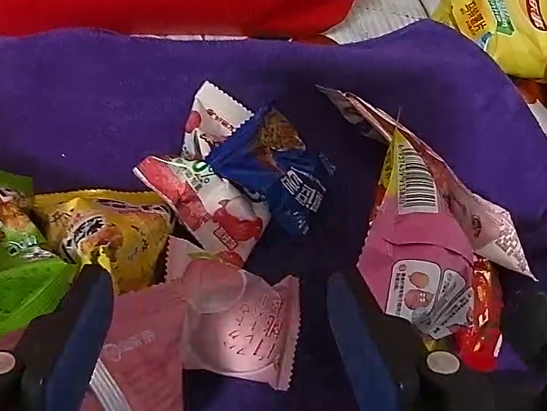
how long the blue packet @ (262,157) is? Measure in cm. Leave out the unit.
5.8
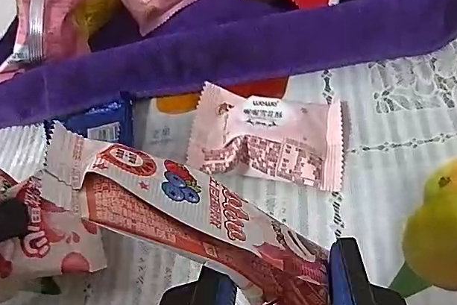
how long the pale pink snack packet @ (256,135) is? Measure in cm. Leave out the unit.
7.5
